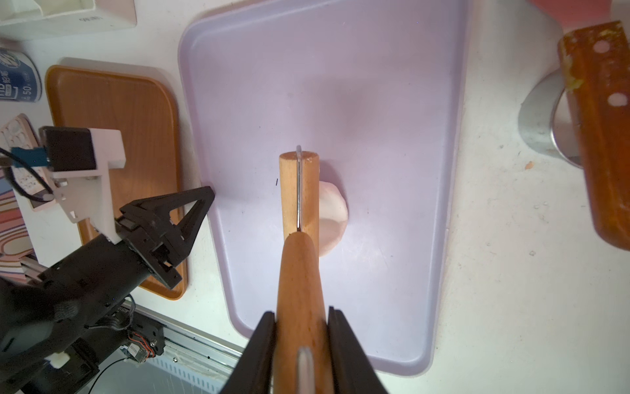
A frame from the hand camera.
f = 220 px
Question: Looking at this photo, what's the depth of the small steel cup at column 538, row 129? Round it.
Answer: 0.17 m

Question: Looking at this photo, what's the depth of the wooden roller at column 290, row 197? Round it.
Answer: 0.16 m

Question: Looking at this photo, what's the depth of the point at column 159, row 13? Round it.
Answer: 0.24 m

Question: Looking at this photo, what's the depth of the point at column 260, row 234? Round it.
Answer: 0.28 m

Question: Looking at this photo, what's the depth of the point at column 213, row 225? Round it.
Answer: 0.30 m

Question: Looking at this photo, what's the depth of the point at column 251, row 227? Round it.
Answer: 0.29 m

